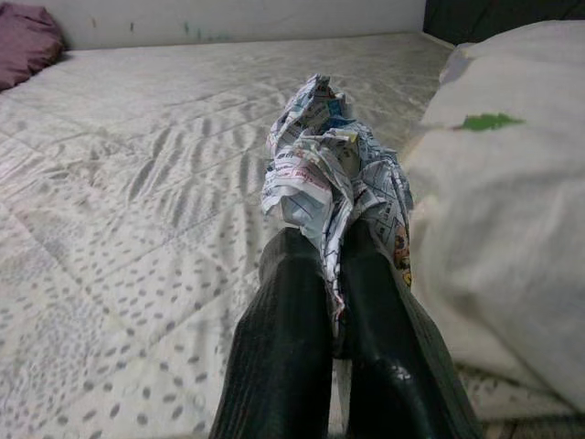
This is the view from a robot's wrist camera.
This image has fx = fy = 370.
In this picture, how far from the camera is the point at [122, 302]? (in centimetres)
33 cm.
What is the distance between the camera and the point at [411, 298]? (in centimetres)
7 cm.
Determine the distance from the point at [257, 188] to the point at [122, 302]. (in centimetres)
22 cm.
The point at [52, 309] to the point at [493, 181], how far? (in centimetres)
37 cm.
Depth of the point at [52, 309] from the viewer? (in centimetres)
32 cm.
